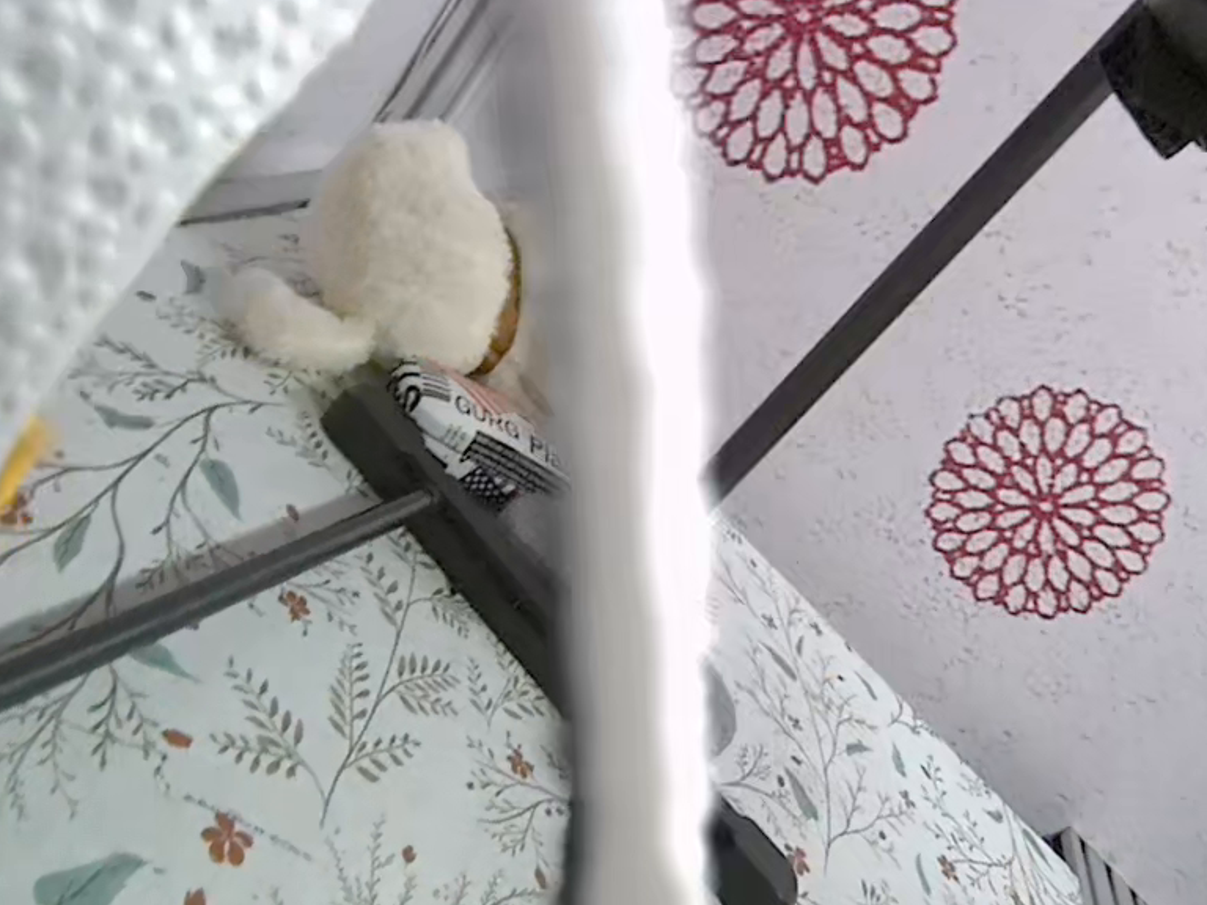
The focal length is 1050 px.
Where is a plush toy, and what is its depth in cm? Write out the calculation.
Position in the image: (417, 264)
Edges: (379, 357), (408, 123)
Size in pixels = √((408 − 379)² + (357 − 123)²) = 236 px
Physical size ≈ 12.1 cm
Depth = focal length × physical size / size in pixels = 1050 × 12.1 / 236 = 53.8 cm
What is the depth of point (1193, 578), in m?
0.81
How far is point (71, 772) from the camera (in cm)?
30.9
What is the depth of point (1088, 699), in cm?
85.4
